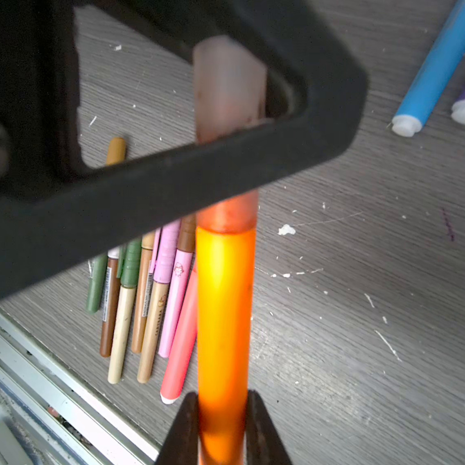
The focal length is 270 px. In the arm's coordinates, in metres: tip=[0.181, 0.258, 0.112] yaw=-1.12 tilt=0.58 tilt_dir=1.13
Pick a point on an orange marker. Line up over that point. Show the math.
Orange marker: pixel (225, 306)
Where the gripper would land: (221, 405)
Error right in the image ≈ 0.008 m
Error up in the image ≈ 0.036 m
Image right, in the arm's axes = (cos(yaw), sin(yaw)) = (cos(-1.12), sin(-1.12)) = (0.436, -0.900)
Image up, in the arm's axes = (-sin(yaw), cos(yaw)) = (0.900, 0.436)
Move = error right * image right + error up * image up = 0.008 * (0.436, -0.900) + 0.036 * (0.900, 0.436) = (0.036, 0.008) m
New position = tip + move = (0.181, 0.258) + (0.036, 0.008) = (0.217, 0.266) m
Distance to move = sqrt(0.036^2 + 0.008^2) = 0.037 m
Lined up to begin with (within 0.02 m)? 0.037 >= 0.02, so no
